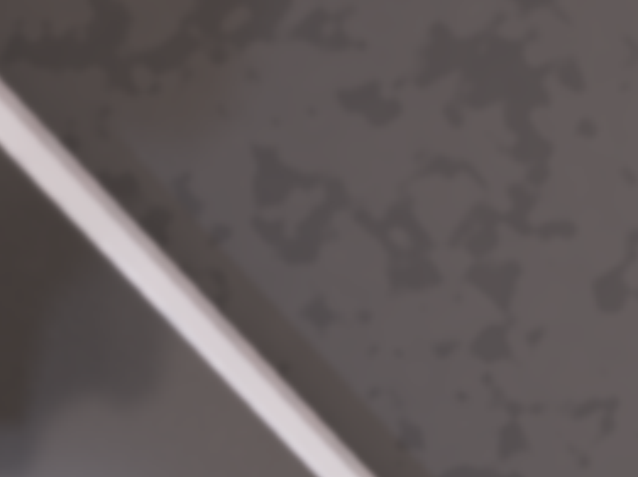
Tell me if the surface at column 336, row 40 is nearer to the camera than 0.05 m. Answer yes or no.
no
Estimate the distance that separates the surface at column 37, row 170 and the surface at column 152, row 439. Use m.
0.026 m
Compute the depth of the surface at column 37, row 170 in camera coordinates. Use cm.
11.5 cm
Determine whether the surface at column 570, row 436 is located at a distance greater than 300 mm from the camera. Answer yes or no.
no
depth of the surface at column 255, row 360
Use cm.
12.7 cm
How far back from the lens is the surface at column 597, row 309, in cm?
13.4 cm
